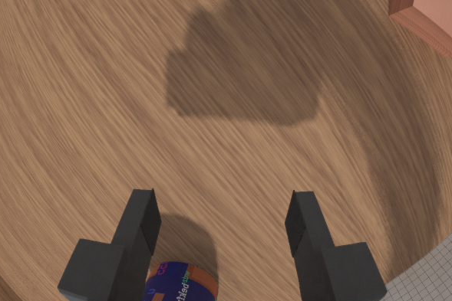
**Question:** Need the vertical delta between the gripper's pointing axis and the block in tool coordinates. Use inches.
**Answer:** 4.2 in up.

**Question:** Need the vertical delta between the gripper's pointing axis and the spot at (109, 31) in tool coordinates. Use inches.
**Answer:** 3.0 in up.

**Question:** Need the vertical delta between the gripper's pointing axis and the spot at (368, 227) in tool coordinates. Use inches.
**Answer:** 3.1 in down.

